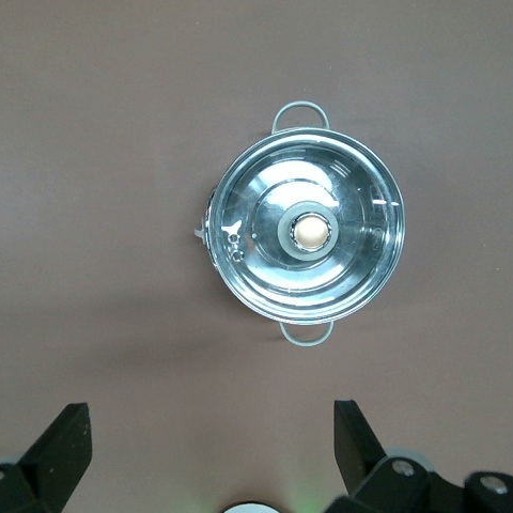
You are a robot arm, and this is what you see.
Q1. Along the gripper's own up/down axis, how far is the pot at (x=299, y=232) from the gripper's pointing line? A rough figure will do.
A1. Up: 5cm.

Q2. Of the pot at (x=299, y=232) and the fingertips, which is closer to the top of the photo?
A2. The pot at (x=299, y=232).

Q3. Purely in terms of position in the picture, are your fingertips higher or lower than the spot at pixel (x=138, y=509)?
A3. Higher.

